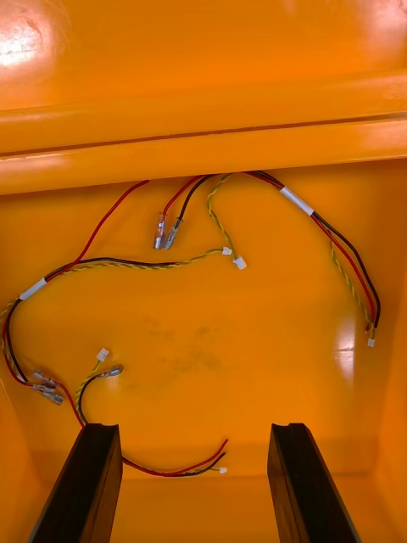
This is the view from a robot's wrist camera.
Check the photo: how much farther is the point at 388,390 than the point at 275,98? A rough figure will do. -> About 13 cm
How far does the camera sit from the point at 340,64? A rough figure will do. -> About 17 cm
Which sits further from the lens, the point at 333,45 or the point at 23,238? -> The point at 23,238
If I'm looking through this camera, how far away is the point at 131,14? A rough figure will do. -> About 17 cm
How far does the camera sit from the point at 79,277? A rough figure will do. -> About 22 cm
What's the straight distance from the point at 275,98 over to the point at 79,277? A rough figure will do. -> About 16 cm
